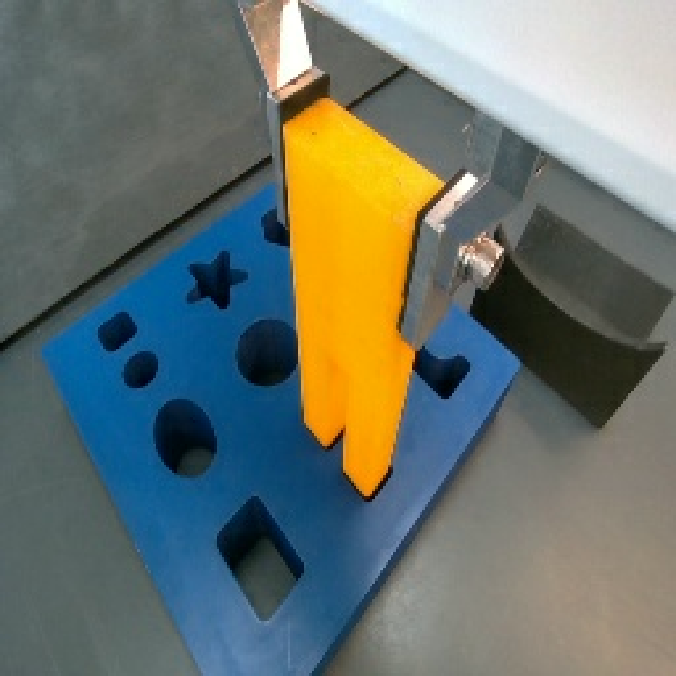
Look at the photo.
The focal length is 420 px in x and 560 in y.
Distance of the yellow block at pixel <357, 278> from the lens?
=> 14 centimetres
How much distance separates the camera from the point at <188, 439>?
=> 28 centimetres
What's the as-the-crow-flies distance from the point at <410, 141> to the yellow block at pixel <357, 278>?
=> 38 centimetres
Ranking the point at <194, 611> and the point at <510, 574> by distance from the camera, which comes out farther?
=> the point at <510, 574>
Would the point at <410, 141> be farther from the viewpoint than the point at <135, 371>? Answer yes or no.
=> yes
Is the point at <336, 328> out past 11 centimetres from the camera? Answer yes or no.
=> yes
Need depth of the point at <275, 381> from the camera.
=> 32 centimetres
